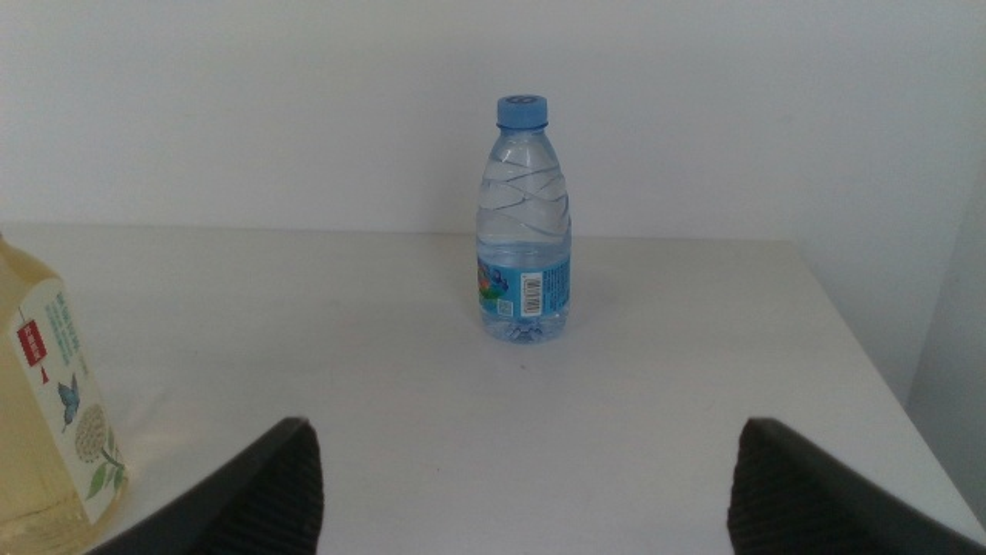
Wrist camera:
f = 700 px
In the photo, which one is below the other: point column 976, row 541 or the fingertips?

Point column 976, row 541

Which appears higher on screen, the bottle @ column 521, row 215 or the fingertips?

The bottle @ column 521, row 215

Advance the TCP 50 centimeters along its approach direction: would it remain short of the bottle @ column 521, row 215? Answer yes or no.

No

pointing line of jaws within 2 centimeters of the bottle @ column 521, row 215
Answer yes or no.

No

